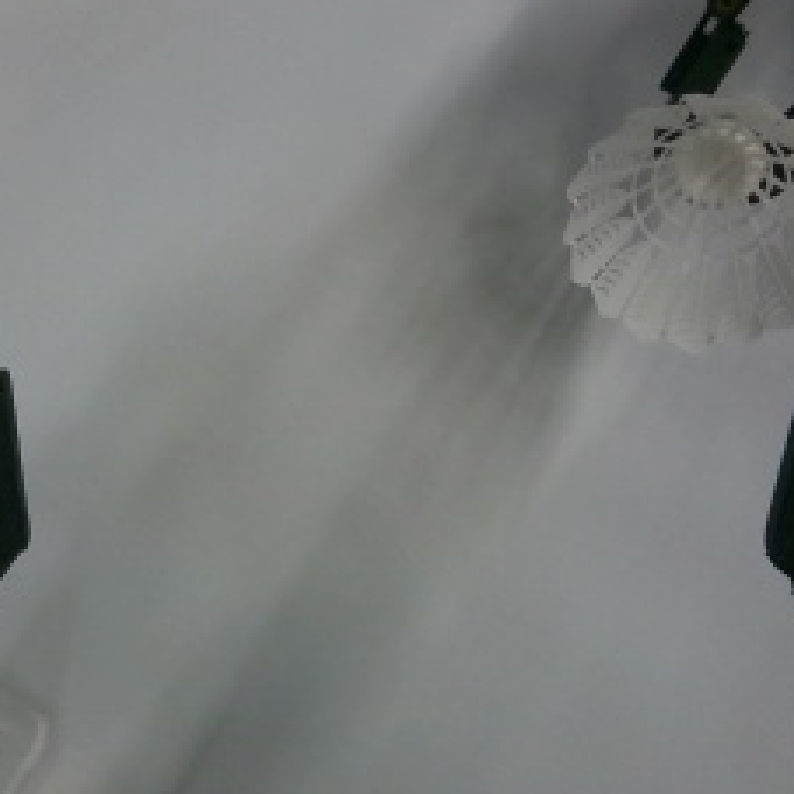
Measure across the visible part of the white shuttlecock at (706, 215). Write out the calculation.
True span ≈ 6.1 cm
Edge pixels: (687, 100), (727, 338)
Span in the image = √((727 - 687)² + (338 - 100)²) = 241 px
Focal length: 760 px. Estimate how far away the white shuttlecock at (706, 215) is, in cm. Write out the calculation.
Depth = focal length · true span / span in the image = 760 · 6.1 / 241 = 19.2 cm
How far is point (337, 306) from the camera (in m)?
0.274
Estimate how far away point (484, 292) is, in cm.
28.0
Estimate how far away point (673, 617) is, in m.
0.235
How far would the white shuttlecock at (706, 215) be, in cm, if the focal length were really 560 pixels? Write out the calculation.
Depth = focal length · true span / span in the image = 560 · 6.1 / 241 = 14.2 cm
